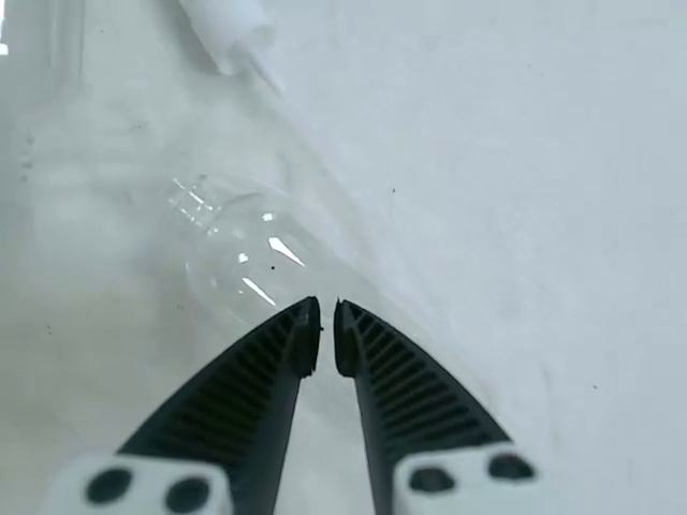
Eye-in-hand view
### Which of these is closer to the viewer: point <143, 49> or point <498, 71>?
point <143, 49>

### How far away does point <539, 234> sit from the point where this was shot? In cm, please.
18.4 cm

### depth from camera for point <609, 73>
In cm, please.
18.7 cm

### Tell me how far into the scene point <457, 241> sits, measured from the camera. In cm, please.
17.7 cm

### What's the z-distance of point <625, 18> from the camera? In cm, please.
18.9 cm

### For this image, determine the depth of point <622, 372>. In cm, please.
19.5 cm

